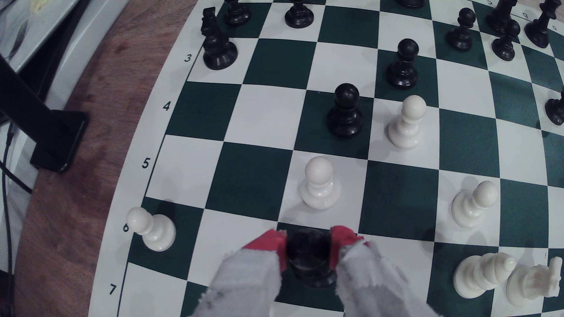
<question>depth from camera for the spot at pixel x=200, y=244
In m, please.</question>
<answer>0.164 m</answer>
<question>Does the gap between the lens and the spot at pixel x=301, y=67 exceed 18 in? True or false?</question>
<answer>false</answer>
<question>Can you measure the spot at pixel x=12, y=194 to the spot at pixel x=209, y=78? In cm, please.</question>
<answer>19.7 cm</answer>
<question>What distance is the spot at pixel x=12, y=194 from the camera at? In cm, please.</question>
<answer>20.1 cm</answer>
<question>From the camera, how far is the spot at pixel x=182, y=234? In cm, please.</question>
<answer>16.7 cm</answer>
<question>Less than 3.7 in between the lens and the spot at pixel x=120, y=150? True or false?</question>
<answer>false</answer>
